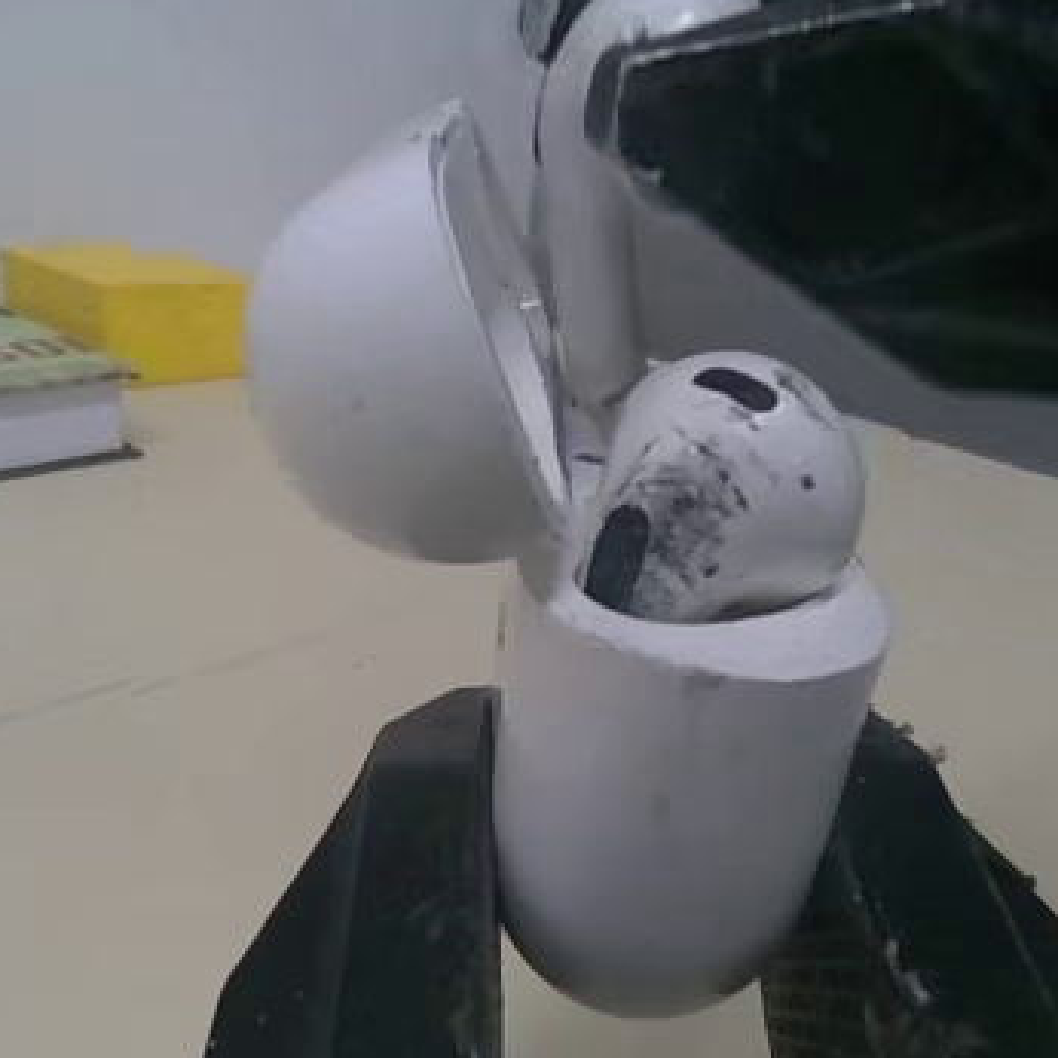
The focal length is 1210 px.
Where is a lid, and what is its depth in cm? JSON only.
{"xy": [386, 350], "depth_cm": 5.8}
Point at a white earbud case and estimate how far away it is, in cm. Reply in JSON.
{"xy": [671, 793], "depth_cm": 6.2}
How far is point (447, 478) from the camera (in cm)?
6.0
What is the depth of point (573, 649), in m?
0.061
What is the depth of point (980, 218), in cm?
6.3
